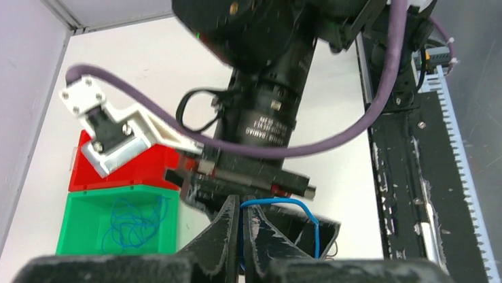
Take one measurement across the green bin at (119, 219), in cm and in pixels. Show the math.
Real size ≈ 18.4 cm
Edge pixels: (64, 219), (177, 219)
Size in pixels = 177 - 64 = 113 px
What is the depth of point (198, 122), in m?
0.578
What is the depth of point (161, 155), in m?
0.568
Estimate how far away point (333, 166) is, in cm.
48.3
